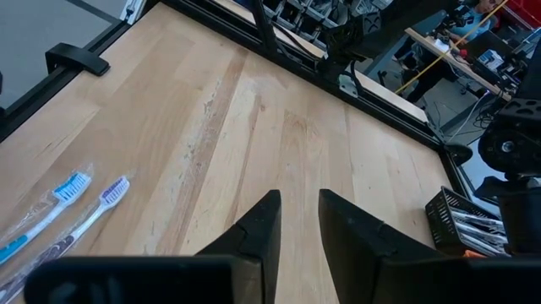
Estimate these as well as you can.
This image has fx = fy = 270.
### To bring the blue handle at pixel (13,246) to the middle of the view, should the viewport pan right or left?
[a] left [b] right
a

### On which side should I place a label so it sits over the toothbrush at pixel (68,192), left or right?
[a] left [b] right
a

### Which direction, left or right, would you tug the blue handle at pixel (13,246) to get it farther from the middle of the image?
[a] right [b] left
b

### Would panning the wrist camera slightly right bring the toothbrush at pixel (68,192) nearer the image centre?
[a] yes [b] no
b

